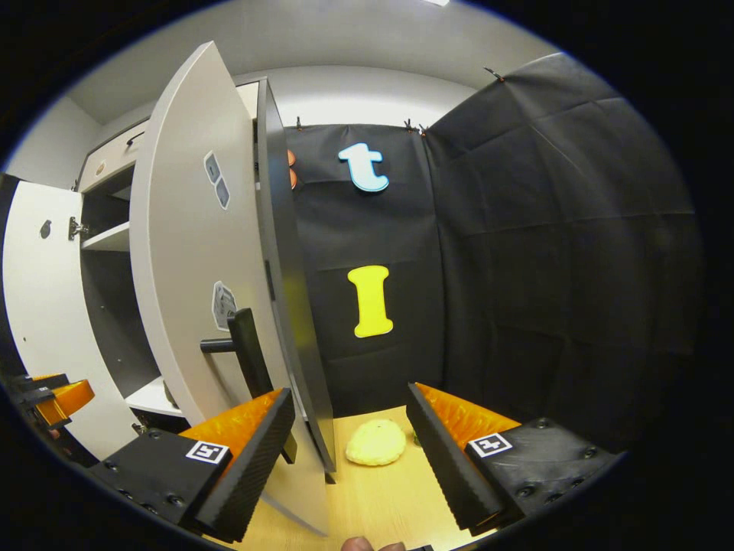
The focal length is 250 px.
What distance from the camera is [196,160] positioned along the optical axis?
5.46 inches

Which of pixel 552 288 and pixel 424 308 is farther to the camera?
pixel 424 308

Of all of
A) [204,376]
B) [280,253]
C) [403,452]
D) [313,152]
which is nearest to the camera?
[204,376]

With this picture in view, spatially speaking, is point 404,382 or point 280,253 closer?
point 280,253

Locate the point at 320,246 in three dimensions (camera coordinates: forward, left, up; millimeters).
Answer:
(979, 187, 133)

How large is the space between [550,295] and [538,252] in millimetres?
153

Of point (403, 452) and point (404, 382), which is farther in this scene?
point (404, 382)

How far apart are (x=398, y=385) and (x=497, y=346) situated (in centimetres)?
51.5

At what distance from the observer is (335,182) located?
100.3 cm

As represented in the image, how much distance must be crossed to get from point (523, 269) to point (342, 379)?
2.879 feet

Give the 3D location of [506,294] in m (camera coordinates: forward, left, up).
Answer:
(0.782, -0.506, -0.072)

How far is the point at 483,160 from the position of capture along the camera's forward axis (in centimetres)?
78.3

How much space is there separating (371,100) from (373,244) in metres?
1.015

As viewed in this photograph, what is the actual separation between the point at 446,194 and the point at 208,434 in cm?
116.2

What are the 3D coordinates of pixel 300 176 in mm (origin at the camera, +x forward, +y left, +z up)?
(966, 279, 495)

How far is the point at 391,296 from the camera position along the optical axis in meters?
1.053

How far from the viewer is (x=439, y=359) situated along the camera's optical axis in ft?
3.663

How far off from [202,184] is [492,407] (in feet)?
3.870

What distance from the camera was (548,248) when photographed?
1.976 ft

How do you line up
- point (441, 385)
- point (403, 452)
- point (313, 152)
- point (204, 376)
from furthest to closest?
point (441, 385) → point (313, 152) → point (403, 452) → point (204, 376)

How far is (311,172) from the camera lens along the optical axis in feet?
3.212

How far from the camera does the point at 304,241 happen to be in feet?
3.159

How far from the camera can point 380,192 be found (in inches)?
41.39
